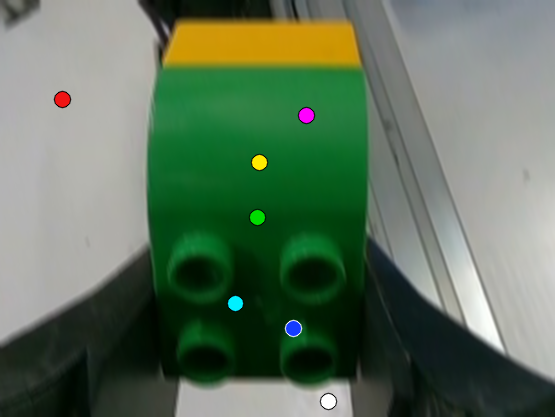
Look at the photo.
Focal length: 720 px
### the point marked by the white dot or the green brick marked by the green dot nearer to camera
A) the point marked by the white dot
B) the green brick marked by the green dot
B

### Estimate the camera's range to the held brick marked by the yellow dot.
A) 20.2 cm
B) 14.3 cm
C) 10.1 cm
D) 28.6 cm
C

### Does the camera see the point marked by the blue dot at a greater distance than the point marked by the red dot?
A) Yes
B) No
B

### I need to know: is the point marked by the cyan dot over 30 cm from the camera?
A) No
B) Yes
A

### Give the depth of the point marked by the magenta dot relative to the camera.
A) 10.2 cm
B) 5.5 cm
A

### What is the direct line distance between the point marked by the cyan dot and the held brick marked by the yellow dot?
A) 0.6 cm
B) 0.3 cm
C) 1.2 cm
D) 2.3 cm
D

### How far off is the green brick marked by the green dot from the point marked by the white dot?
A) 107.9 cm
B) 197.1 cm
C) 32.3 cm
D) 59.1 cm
C

